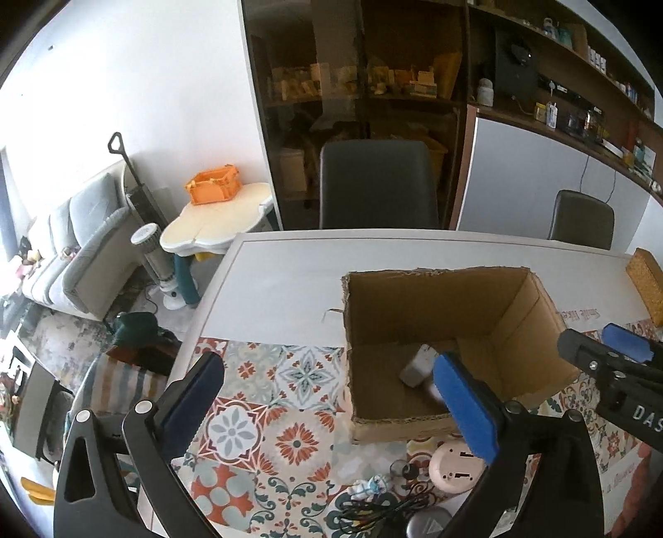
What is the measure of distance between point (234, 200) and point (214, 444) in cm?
126.3

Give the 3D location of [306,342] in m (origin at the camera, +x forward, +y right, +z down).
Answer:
(0.383, -0.034, 0.094)

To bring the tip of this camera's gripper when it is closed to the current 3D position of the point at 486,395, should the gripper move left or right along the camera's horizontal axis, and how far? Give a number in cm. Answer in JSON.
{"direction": "right", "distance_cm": 5.6}

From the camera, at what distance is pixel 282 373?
1.142 feet

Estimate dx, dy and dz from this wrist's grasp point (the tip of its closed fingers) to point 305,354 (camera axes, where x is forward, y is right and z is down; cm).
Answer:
(23.8, -3.4, 7.4)

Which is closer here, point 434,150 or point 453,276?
point 453,276

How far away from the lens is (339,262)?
1.648ft

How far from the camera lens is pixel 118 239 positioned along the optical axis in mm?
1310

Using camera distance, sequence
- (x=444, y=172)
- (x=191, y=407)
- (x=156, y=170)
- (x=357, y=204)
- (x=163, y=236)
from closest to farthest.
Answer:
1. (x=191, y=407)
2. (x=357, y=204)
3. (x=444, y=172)
4. (x=163, y=236)
5. (x=156, y=170)

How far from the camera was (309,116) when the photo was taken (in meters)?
0.919

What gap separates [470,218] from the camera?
0.974 m

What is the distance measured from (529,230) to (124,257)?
8.202ft

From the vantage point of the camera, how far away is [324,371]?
0.347 metres

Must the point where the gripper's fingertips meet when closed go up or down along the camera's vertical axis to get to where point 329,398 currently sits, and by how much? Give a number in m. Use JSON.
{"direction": "down", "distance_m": 0.123}

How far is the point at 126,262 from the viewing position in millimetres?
1433

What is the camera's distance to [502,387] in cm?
28.2

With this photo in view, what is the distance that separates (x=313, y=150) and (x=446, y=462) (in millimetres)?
1178

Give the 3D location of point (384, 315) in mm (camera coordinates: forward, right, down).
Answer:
(298, 67, 40)

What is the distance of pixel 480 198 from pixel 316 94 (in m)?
0.806

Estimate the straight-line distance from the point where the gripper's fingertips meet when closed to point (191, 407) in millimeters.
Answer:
76

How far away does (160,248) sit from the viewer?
1206 millimetres

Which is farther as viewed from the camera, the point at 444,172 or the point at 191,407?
the point at 444,172

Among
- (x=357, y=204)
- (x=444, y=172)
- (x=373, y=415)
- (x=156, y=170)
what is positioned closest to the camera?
(x=373, y=415)

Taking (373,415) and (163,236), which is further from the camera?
(163,236)

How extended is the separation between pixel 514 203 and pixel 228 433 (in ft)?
4.092

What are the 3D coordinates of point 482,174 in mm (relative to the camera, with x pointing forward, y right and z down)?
(820, 613, -428)

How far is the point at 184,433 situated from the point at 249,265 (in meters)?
0.476
